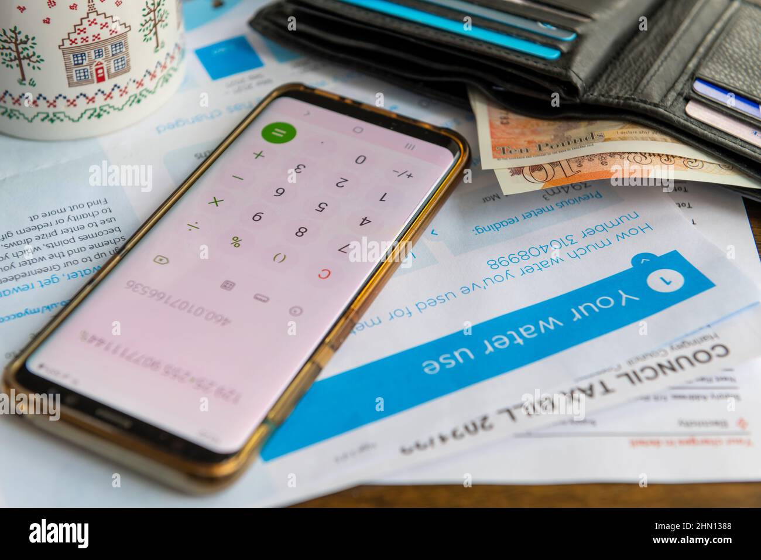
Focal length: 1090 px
Input: I'd like the distance from the camera to the phone screen @ (245,271). (in centimeters) Digits only.
Output: 35.3
Input: Is the spot at (386,72) more in the foreground than the spot at (300,300)? Reply YES or NO.
Output: NO
Input: Camera-to-banknote @ (562,137) range? (in centimeters) Digits only.
Output: 39.6
Input: Straight-line distance, the banknote @ (562,137) to the phone screen @ (245,271)? (in centimeters) Digits only.
Output: 12.8
Input: I want to know how far the spot at (677,435) is from the camera. (in centimeters) Digits only.
Output: 33.4
Input: How far away from the viewer does the spot at (242,327) sit? (in centimeters) Digits only.
Output: 33.9
